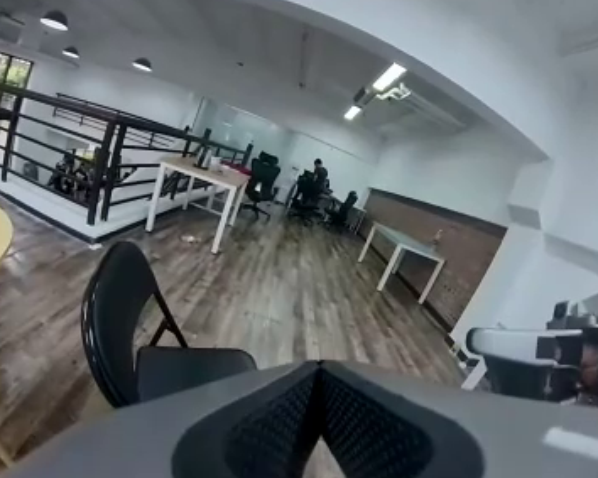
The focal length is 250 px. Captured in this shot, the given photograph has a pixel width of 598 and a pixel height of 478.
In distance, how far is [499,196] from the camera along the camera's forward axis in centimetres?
250.2

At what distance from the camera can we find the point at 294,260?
319.6 cm

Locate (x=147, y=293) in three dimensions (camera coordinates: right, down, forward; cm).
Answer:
(-40.8, 14.4, 62.9)

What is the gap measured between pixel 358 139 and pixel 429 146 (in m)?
1.755

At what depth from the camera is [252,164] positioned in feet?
13.308

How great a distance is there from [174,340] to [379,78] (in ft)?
13.389

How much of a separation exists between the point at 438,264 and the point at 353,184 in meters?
3.165

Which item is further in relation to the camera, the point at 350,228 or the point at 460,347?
the point at 350,228

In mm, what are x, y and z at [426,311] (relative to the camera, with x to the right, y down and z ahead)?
(1730, 999, 3144)

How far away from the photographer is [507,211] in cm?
232.3

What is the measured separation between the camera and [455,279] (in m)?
2.872

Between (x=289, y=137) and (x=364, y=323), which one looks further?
(x=289, y=137)

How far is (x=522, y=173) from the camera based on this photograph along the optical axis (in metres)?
1.960

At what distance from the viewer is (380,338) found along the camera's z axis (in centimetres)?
209.9

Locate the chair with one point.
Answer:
(132,330)

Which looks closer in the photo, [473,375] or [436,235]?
[473,375]

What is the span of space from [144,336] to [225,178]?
5.523 ft

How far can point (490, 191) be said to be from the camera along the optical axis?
265.8cm
